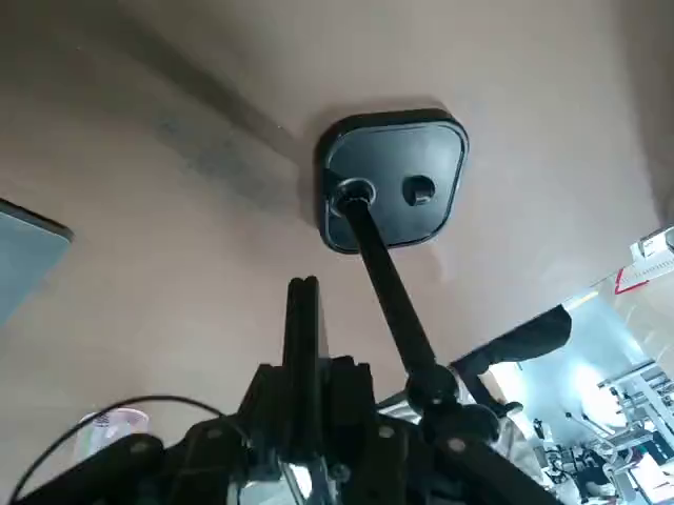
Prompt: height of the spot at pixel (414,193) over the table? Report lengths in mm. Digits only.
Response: 23

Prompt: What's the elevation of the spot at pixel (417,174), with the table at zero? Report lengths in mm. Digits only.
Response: 18

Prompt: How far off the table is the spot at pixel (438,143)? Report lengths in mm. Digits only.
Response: 17

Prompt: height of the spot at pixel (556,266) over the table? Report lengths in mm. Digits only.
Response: 0

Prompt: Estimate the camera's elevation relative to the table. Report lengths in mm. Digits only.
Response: 261

